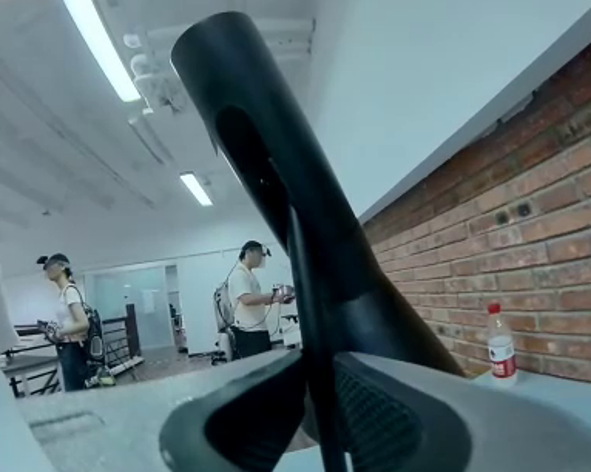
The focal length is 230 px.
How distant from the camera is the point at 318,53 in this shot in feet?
4.20

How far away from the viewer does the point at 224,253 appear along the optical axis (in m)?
4.66

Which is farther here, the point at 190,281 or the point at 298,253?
the point at 190,281

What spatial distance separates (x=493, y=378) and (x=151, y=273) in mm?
6019

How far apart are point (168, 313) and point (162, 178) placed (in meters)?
3.05

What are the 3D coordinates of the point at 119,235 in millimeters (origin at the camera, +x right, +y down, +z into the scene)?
(-3892, -24, 4553)

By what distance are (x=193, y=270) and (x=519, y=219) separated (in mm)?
4939

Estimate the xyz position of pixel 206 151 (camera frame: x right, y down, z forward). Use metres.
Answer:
(-1.048, -0.975, 2.565)

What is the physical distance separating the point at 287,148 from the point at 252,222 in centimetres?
480.6

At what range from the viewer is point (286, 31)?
1.28m

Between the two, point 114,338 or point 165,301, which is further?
point 165,301

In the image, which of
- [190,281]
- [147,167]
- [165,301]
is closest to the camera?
[147,167]

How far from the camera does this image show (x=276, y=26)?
1239 millimetres

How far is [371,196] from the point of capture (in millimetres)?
960

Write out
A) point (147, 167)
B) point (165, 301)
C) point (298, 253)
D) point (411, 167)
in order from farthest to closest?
point (165, 301), point (147, 167), point (411, 167), point (298, 253)

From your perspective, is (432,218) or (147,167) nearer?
(432,218)

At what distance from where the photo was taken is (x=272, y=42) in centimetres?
134.5

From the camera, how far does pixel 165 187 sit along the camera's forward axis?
418.3cm

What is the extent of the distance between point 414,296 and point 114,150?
12.838 ft

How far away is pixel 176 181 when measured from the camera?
4021 millimetres

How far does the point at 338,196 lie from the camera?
0.372 feet

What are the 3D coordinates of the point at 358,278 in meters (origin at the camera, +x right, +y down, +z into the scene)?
(0.034, 0.023, 0.120)

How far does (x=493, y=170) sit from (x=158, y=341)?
627.4 cm
